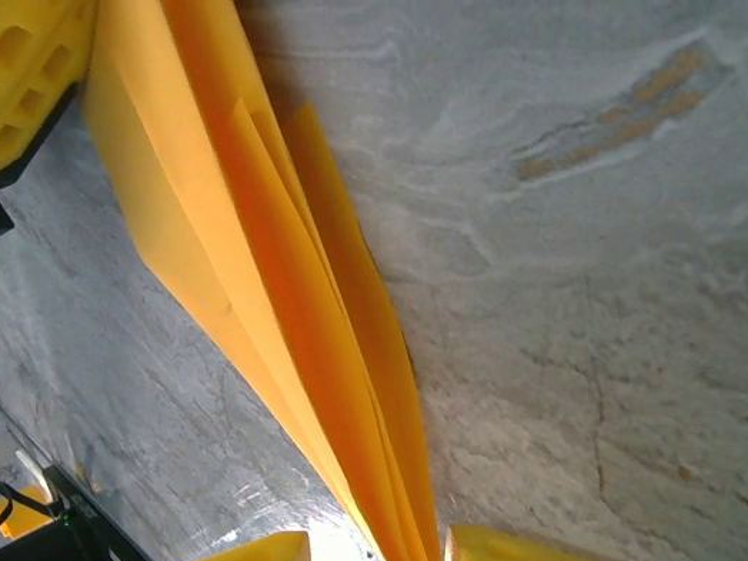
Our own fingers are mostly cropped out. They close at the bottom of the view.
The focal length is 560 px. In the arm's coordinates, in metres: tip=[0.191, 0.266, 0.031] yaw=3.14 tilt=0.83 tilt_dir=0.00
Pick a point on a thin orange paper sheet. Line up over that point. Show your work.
Thin orange paper sheet: at (239, 213)
Where the gripper would land: (412, 530)
Gap right in the image ≈ -0.035 m
Gap up in the image ≈ 0.052 m
Image right, in the arm's axes = (cos(yaw), sin(yaw)) = (cos(3.14), sin(3.14)) = (-1.000, 0.002)
Image up, in the arm's axes = (-sin(yaw), cos(yaw)) = (-0.002, -1.000)
Move = gap right × image right + gap up × image up = -0.035 × (-1.000, 0.002) + 0.052 × (-0.002, -1.000) = (0.035, -0.052) m
New position = tip + move = (0.191, 0.266) + (0.035, -0.052) = (0.226, 0.214) m
Length of the move = √(0.035² + (-0.052)²) = 0.063 m
Already lined up (within 0.02 m)? 0.063 ≥ 0.02, so no
